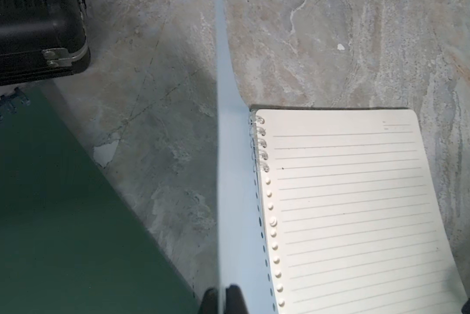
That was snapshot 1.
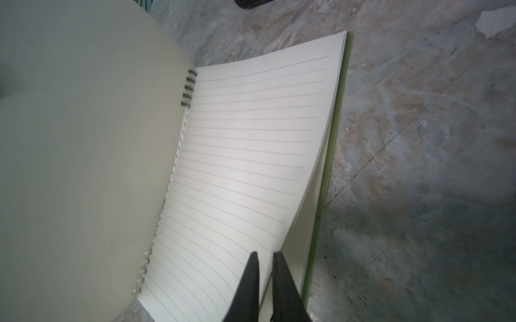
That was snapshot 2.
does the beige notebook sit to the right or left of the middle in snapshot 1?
Right.
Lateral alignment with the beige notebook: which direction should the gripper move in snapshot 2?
Left.
